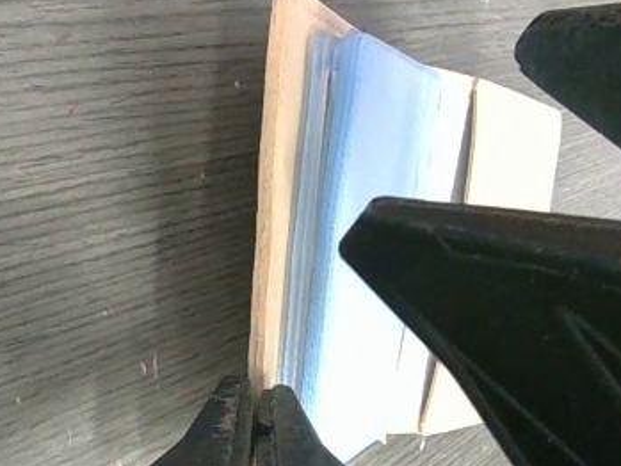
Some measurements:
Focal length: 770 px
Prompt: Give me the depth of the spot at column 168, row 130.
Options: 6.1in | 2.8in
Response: 6.1in

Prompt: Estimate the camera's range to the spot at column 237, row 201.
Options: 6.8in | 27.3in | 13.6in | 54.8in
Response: 6.8in

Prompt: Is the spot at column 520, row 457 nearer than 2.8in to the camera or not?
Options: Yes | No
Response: No

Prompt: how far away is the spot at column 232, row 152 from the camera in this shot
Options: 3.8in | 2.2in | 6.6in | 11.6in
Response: 6.6in

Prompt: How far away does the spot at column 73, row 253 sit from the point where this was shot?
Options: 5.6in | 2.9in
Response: 5.6in

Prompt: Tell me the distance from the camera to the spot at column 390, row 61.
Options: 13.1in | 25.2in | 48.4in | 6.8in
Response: 6.8in

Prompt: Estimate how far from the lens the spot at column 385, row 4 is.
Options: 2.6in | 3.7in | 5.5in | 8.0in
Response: 8.0in

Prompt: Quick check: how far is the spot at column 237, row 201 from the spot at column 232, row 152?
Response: 0.4in

